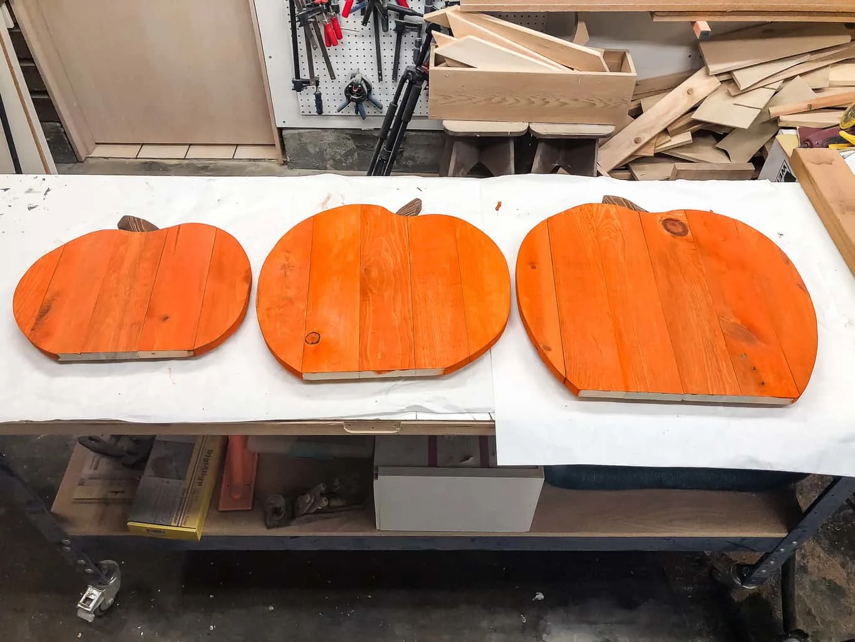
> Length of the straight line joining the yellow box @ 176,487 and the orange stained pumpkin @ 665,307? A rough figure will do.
~3 feet.
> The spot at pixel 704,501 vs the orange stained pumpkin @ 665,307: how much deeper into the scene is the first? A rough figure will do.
~1 foot.
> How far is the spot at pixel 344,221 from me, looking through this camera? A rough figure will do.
~4 feet.
